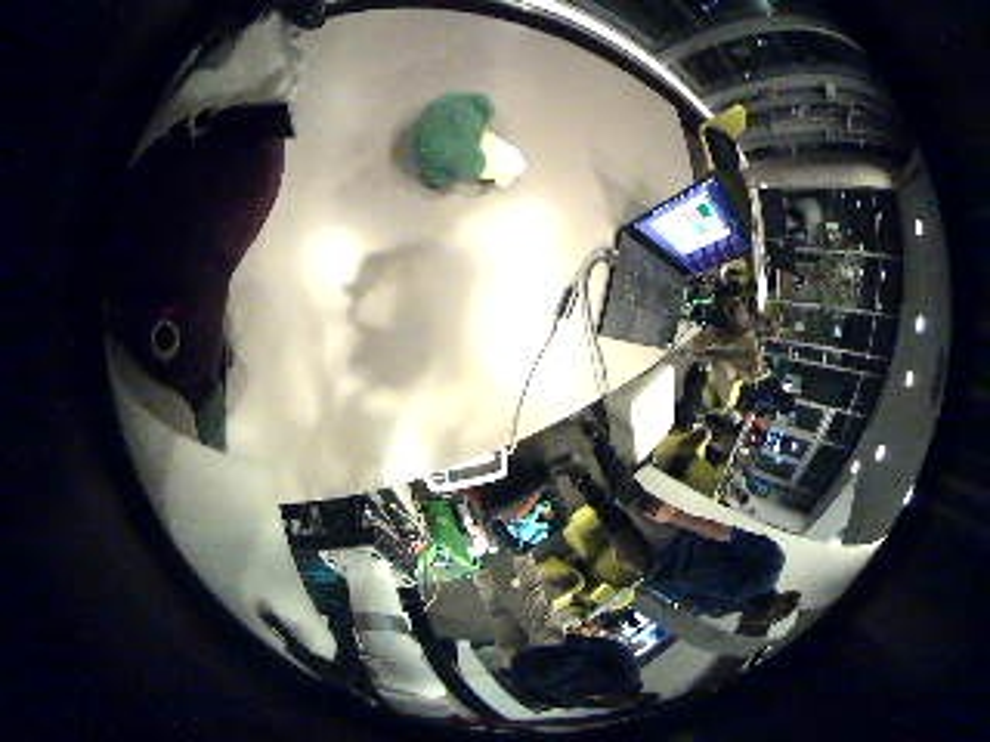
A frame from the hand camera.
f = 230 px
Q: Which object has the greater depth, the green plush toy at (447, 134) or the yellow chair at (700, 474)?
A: The yellow chair.
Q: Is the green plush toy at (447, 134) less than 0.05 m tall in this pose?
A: no
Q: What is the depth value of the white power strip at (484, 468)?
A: 0.982 m.
